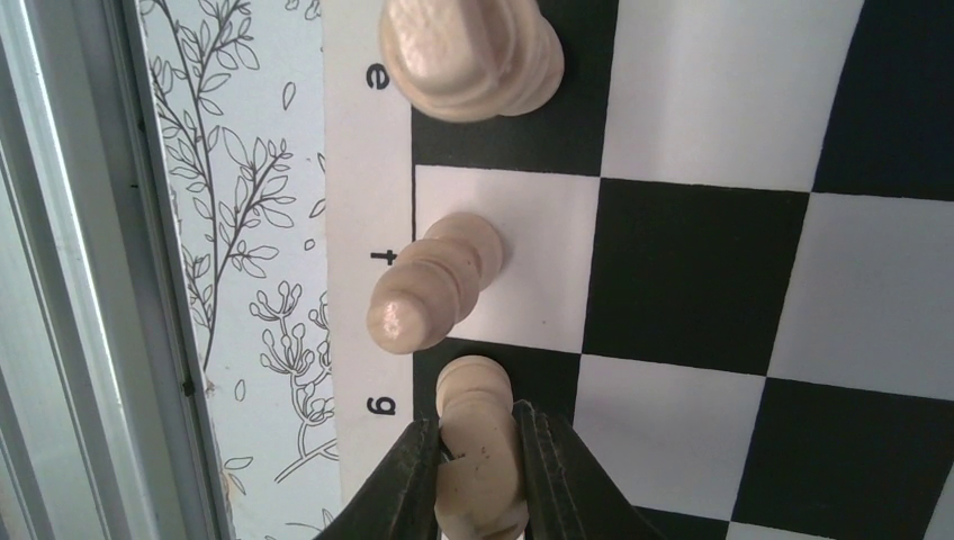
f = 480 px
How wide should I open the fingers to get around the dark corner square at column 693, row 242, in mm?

36 mm

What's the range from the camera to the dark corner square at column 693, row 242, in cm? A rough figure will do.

9 cm

